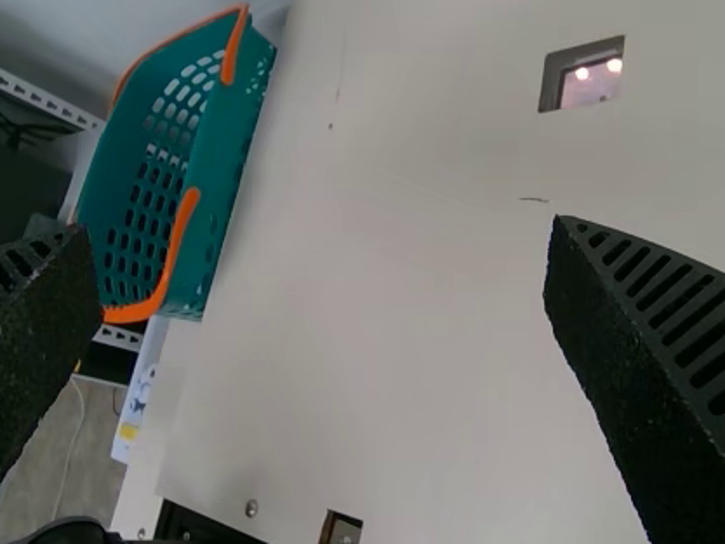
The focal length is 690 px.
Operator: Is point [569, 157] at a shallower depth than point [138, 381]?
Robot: Yes
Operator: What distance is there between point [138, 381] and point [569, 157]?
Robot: 103.4 centimeters
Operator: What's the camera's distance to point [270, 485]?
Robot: 57.7 centimeters
